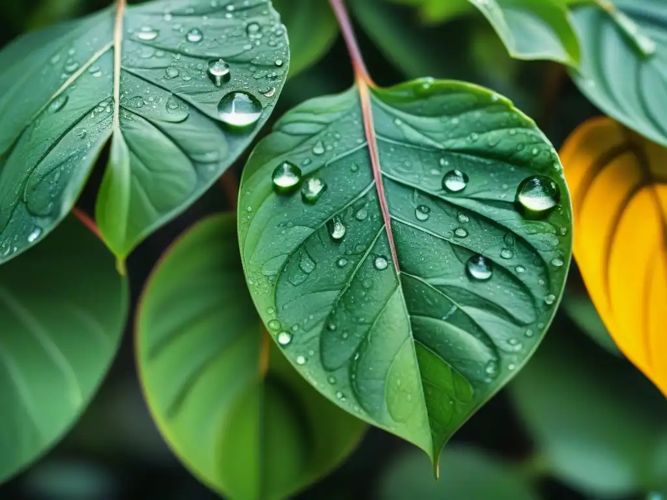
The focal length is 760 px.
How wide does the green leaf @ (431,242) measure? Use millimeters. 59 mm
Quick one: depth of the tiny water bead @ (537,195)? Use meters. 0.139 m
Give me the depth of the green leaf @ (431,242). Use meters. 0.139 m
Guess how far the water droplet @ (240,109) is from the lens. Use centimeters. 13.2 cm
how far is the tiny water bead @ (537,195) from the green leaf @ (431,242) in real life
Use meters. 0.021 m
